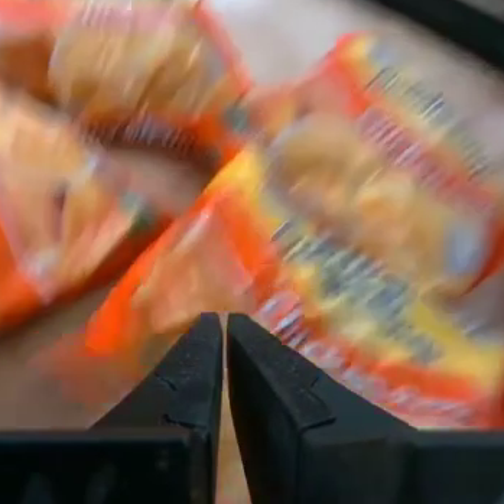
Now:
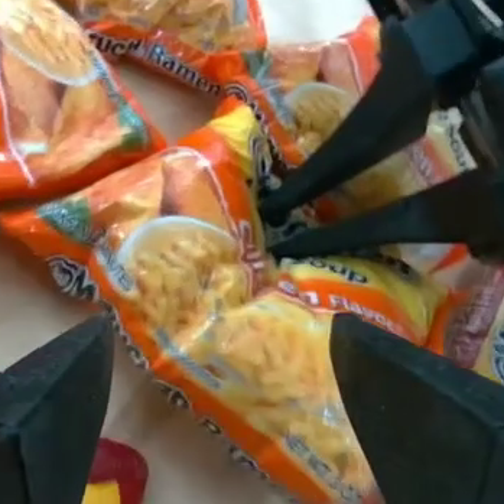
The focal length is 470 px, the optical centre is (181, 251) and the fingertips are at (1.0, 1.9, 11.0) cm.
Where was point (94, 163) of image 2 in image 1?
[109, 256]
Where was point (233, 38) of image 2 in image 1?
[216, 93]
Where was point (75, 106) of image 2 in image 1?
[78, 207]
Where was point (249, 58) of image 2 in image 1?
[227, 116]
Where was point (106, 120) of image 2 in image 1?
[110, 212]
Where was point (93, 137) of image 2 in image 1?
[101, 232]
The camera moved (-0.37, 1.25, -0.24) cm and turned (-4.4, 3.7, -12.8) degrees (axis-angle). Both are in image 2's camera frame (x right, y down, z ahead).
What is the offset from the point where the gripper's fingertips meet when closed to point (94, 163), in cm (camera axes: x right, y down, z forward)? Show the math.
Match in image 1: (109, 256)
Lens distortion: small
With the camera's turn undone = (109, 256) rotated by (4.4, -3.7, 12.8) degrees = (82, 200)
Parallax in y = 200 - 163 = 37 px
Pixels from centre = 200 - 251 = -51 px
Depth = (focal length * move down - pixels from centre * move ahead) / parallax = (470 * 1.25 - (-51) * (-0.24)) / 37 = (587.5 - 12.24) / 37 = 575.26 / 37 = 15.5 cm
Right of the camera = (x - centre x) * depth / focal length = (94 - 181) * 15.5 / 470 = -2.9 cm
Down from the camera = (y - centre y) * depth / focal length = (163 - 251) * 15.5 / 470 = -2.9 cm
From the fingertips = (right, down, depth) - fingertips = (-2.9, -2.9, 15.5) - (1.0, 1.9, 11.0) = (-3.9, -4.8, 4.5) cm
Between the fingers? no
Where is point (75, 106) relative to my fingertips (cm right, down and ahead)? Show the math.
Match in image 1: (78, 207)
Lens distortion: small
With the camera's turn undone = (78, 207) rotated by (4.4, -3.7, 12.8) degrees = (61, 144)
Parallax in y = 144 - 106 = 38 px
Pixels from centre = 144 - 251 = -107 px
Depth = (focal length * move down - pixels from centre * move ahead) / parallax = (470 * 1.25 - (-107) * (-0.24)) / 38 = (587.5 - 25.68) / 38 = 561.82 / 38 = 14.8 cm
Right of the camera = (x - centre x) * depth / focal length = (75 - 181) * 14.8 / 470 = -3.3 cm
Down from the camera = (y - centre y) * depth / focal length = (106 - 251) * 14.8 / 470 = -4.6 cm
From the fingertips = (right, down, depth) - fingertips = (-3.3, -4.6, 14.8) - (1.0, 1.9, 11.0) = (-4.3, -6.5, 3.8) cm
Between the fingers? no
